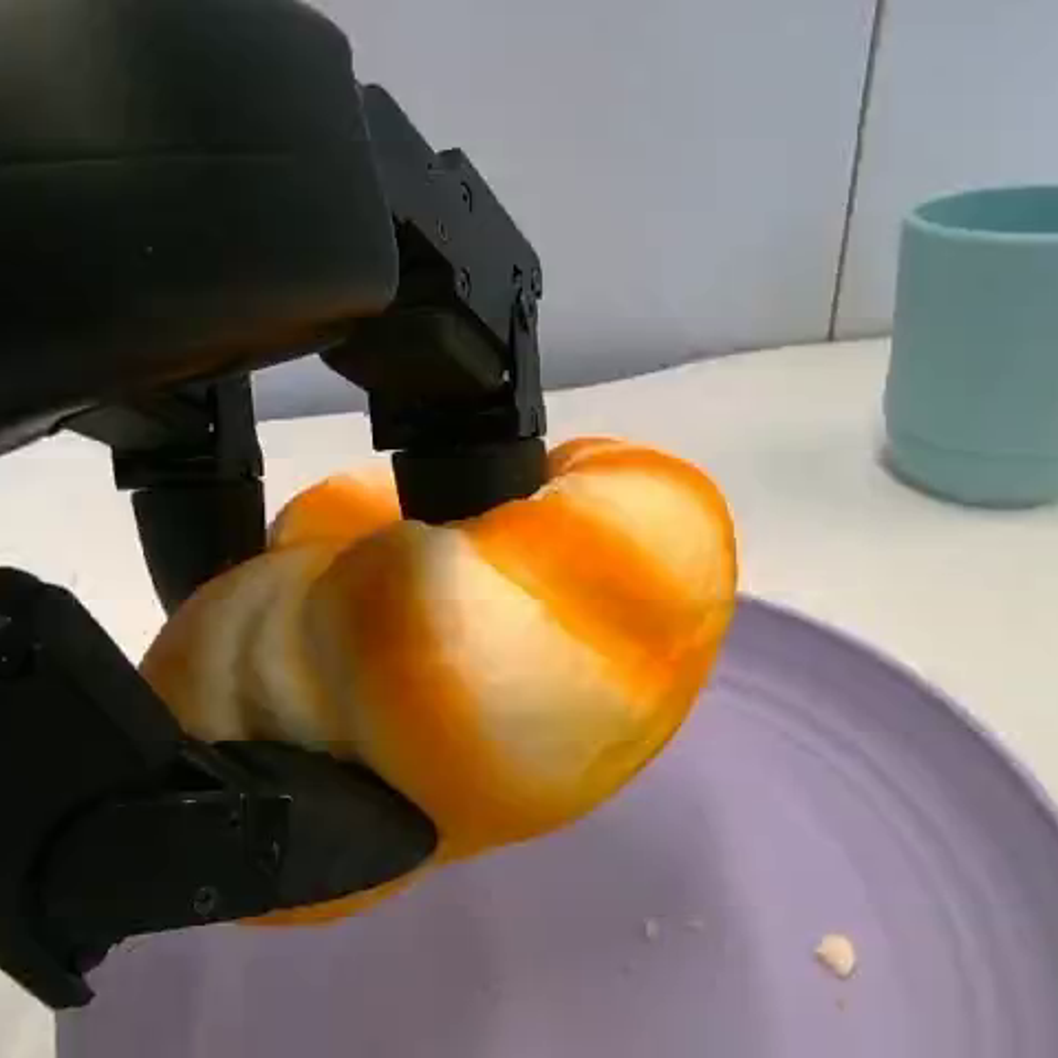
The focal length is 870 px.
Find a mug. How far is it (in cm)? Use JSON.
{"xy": [995, 395], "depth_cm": 28.5}
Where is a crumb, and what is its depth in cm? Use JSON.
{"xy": [836, 948], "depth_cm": 17.7}
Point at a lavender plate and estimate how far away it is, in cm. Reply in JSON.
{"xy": [827, 799], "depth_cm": 20.4}
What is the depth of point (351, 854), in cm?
10.1
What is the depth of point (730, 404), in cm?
40.9
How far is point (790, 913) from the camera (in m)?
0.185
